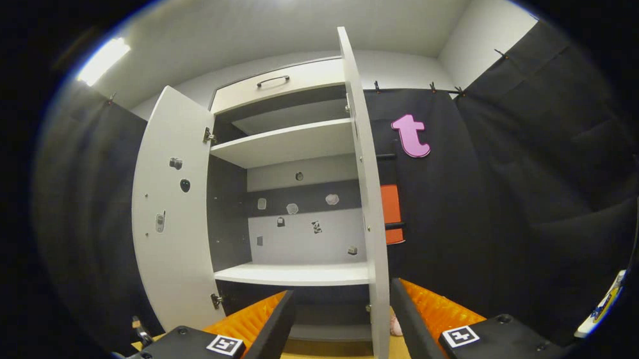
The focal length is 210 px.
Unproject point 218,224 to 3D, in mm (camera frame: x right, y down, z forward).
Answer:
(-365, 173, 655)

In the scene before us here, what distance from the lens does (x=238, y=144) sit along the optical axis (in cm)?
62.2

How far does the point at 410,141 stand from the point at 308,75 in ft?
2.237

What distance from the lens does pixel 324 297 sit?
814 millimetres

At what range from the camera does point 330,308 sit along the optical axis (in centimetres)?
74.3

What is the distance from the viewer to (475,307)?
0.643 metres

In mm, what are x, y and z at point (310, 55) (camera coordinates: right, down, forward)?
(-123, -1438, 1727)

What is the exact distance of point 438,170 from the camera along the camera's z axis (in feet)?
3.087

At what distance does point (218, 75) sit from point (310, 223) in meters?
2.144

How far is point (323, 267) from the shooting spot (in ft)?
2.273

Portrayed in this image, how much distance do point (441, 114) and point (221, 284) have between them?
56.67 inches

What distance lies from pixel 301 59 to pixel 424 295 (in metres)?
2.190

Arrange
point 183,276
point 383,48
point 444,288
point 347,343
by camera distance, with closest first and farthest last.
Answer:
point 183,276 < point 347,343 < point 444,288 < point 383,48

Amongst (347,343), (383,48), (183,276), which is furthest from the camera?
(383,48)

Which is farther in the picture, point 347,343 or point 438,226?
point 438,226

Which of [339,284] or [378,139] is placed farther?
[378,139]

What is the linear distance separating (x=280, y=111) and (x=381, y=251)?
2.280 feet

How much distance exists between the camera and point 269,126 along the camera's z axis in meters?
0.856

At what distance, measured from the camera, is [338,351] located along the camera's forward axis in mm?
478

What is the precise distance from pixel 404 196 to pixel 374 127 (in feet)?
1.510

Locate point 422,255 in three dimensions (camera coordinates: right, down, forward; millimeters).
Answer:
(511, 422, 860)

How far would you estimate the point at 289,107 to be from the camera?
0.716 m

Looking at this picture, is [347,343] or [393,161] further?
[393,161]
